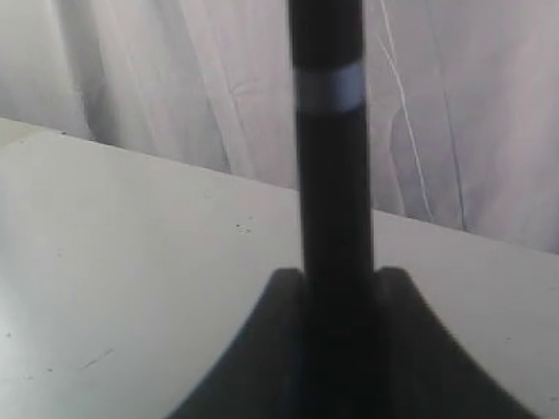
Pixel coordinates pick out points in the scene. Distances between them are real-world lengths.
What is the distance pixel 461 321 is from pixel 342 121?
0.41 metres

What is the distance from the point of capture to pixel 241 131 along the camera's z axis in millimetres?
1006

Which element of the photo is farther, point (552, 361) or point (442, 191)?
point (442, 191)

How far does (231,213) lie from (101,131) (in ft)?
2.62

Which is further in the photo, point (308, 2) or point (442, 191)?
point (442, 191)

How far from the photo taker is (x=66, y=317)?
62.3cm

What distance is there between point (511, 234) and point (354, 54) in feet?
1.98

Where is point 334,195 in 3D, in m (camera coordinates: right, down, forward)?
(0.007, -0.002, 0.094)

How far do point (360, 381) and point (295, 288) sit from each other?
1.7 cm

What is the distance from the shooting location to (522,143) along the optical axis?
592mm

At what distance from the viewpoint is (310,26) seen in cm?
8.7

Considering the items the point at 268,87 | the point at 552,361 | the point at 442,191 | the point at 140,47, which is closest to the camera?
the point at 552,361

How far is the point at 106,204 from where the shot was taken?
33.67 inches

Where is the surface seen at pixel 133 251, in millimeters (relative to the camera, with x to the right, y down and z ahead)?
(-143, 40, 711)

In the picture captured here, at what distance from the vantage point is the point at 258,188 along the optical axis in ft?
2.55

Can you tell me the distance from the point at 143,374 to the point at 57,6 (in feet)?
3.37

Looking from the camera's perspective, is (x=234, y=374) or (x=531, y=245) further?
(x=531, y=245)

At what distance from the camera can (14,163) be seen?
3.762 feet

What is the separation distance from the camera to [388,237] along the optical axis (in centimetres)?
60.1

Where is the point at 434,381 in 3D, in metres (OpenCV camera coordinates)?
(0.018, 0.020, 0.083)

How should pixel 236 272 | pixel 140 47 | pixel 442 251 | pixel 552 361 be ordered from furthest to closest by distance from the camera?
pixel 140 47, pixel 236 272, pixel 442 251, pixel 552 361

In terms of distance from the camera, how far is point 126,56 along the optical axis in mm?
1204
